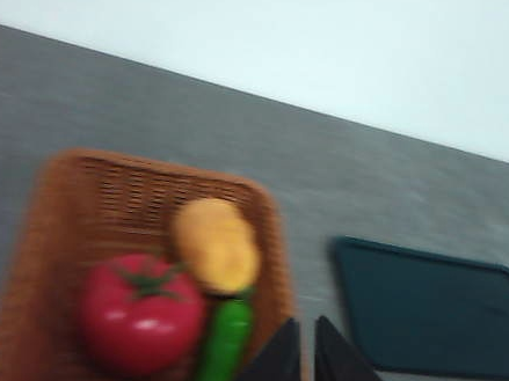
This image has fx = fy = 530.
(1) From this camera angle, which side of the orange-yellow fruit near (216, 244) should you avoid searching to find the tomato near (139, 314): left or right?
[A] right
[B] left
Solution: A
(2) To place a cup beside the orange-yellow fruit near (216, 244) on the side away from the tomato near (139, 314), should it go right or left of the orange-yellow fruit near (216, 244) in the image?
[A] right
[B] left
Solution: A
